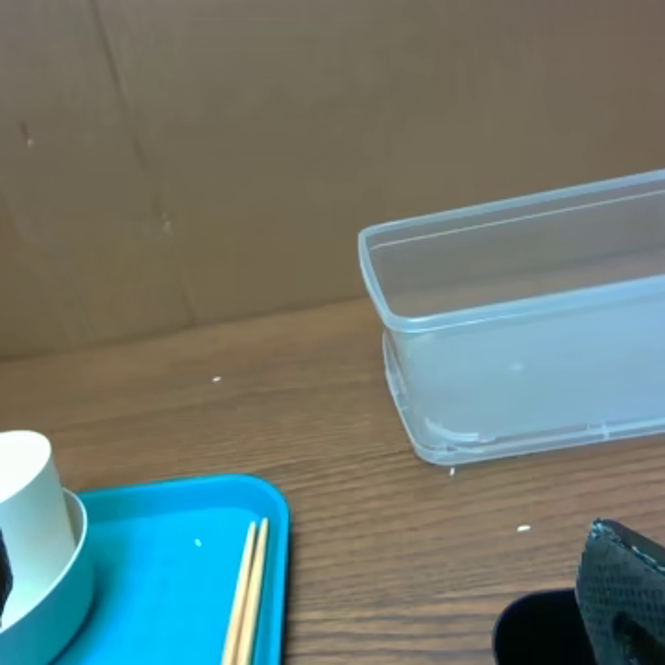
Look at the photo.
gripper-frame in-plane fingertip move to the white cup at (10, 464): Left: 0.151 m and down: 0.127 m
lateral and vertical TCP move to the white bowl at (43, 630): Left: 0.120 m and down: 0.181 m
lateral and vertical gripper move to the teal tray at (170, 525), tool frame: Left: 0.076 m and down: 0.196 m
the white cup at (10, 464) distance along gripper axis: 0.188 m
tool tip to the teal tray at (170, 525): 0.302 m
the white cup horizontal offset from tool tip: Left: 0.151 m
